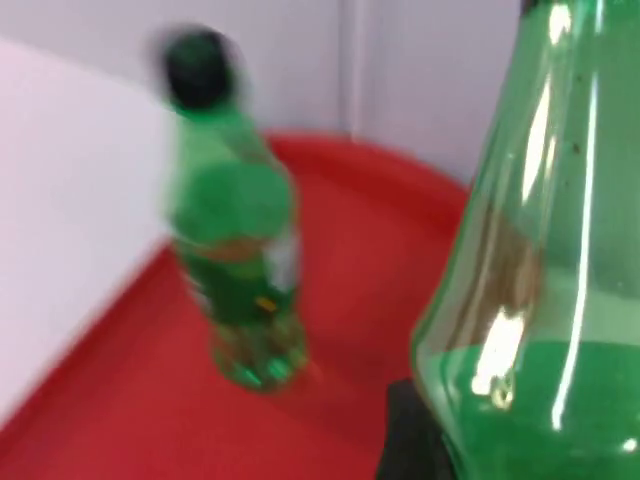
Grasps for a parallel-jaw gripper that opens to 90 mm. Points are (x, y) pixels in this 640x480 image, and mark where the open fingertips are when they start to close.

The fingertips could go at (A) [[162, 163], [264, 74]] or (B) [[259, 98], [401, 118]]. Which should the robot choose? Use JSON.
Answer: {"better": "A", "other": "finger_hits_object"}

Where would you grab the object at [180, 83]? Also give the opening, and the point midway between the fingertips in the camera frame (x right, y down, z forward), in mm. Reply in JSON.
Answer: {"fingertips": [[146, 145], [273, 126]], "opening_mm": 50, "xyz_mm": [-43, -48, 241]}

